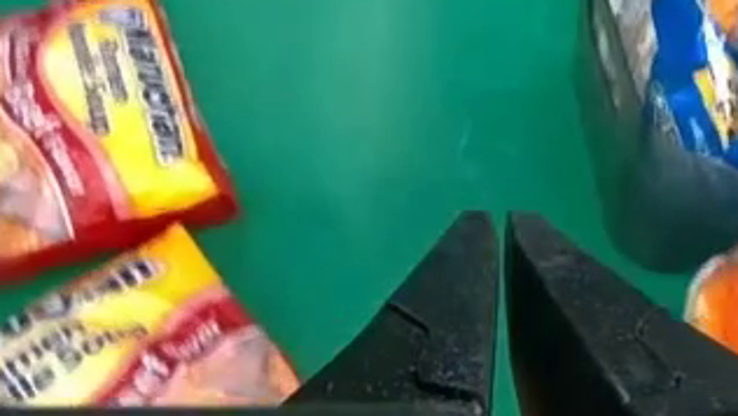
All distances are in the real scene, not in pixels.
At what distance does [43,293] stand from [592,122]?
0.222 metres

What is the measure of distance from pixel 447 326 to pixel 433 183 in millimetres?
245

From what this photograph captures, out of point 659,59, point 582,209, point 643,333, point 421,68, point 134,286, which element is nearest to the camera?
point 643,333

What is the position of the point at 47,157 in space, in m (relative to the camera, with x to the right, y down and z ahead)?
(-0.115, -0.019, 0.286)

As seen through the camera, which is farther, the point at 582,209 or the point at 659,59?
the point at 582,209

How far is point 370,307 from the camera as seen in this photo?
0.939 feet

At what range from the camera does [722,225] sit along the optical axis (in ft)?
0.818

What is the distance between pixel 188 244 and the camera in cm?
28.1

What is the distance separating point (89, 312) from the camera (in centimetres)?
25.6

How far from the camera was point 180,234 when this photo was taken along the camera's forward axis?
0.936 feet

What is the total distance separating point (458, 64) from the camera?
1.159 feet

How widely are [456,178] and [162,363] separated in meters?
0.135

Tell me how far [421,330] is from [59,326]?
0.206 meters

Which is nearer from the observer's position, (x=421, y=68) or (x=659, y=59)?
(x=659, y=59)

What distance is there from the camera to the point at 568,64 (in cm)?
35.1

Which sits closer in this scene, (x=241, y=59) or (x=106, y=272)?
(x=106, y=272)

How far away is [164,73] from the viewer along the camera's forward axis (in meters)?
0.320

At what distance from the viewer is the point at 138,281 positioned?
26.7 centimetres

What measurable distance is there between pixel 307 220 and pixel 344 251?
0.068ft

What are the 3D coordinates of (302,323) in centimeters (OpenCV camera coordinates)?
(-2.3, 4.1, 28.4)

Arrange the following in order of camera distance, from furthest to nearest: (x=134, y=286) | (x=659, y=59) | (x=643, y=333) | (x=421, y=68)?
(x=421, y=68), (x=134, y=286), (x=659, y=59), (x=643, y=333)

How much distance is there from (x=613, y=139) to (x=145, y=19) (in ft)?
0.676

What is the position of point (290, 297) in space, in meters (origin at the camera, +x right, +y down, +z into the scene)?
(-0.028, 0.032, 0.290)
